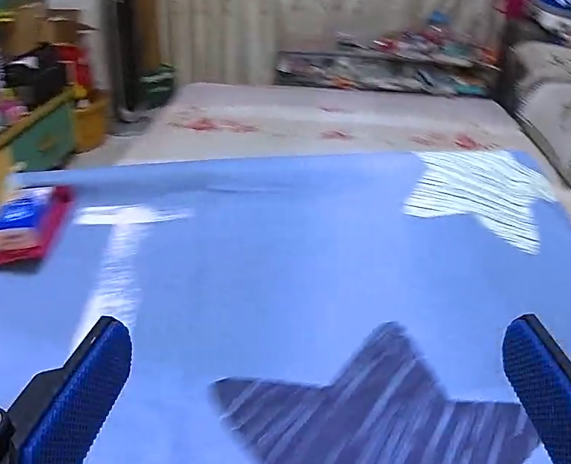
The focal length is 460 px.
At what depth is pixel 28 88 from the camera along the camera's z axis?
5.701ft

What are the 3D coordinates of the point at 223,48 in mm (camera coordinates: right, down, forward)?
(-406, -1168, 2758)

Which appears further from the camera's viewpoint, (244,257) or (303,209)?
(303,209)

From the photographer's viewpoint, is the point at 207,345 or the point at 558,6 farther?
the point at 558,6

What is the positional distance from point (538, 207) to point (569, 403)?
0.43 meters

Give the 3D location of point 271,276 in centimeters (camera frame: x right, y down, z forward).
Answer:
(-1.1, 3.6, 37.2)

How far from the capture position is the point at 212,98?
94.60 inches

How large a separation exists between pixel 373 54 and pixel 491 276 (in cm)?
238.6

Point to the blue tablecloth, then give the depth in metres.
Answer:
[279,266], 0.381 metres

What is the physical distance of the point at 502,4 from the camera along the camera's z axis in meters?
2.40

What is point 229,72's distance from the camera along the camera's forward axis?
284.7 cm

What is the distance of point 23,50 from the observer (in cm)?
174.0

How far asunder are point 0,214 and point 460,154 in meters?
0.50

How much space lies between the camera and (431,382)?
284 millimetres

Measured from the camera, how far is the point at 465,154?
1.675ft

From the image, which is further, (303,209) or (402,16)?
(402,16)

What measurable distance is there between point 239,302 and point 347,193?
0.588 feet

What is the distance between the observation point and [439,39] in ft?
8.22
